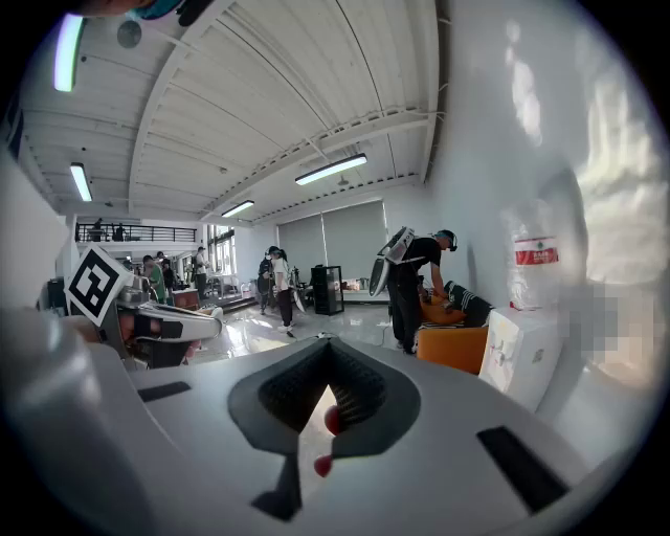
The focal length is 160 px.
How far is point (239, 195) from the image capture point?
2.77 meters

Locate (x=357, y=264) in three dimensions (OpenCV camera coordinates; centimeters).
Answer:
(61.8, 2.4, 396.5)

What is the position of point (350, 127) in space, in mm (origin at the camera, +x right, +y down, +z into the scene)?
(224, -1781, 1686)

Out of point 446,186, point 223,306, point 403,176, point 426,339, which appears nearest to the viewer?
point 426,339

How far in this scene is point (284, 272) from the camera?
8.384 ft

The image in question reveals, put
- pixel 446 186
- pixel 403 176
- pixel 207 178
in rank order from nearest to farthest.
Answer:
pixel 446 186 < pixel 207 178 < pixel 403 176

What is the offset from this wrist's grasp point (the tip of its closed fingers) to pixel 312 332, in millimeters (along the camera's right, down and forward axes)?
(-337, 1102, 2401)

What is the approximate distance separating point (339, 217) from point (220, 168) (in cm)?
292.3

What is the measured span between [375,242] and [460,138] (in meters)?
2.80

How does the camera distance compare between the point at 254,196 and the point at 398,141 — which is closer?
the point at 398,141

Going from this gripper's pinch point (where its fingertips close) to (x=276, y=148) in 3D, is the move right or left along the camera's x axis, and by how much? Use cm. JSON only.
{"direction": "left", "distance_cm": 82.2}

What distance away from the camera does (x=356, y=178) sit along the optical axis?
10.496 ft

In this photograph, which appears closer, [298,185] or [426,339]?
[426,339]

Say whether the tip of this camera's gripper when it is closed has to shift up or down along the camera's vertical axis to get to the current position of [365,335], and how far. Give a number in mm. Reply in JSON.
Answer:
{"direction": "down", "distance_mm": 1040}

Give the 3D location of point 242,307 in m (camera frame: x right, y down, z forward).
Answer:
(-2.719, 1.319, 4.280)

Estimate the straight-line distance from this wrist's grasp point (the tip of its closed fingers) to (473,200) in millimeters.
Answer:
1907

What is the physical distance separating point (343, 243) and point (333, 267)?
99.6cm

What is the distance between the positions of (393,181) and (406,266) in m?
2.71

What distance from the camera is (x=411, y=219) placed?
10.713 feet

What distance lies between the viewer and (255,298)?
4.86m

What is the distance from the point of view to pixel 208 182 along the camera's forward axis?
2.33m

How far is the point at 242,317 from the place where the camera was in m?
3.42

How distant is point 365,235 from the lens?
3860 millimetres

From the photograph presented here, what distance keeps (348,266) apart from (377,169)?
2.38 m

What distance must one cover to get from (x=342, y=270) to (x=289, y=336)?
7.300ft

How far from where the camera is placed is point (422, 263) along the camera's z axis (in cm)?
149.3

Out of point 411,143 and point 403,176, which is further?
point 403,176
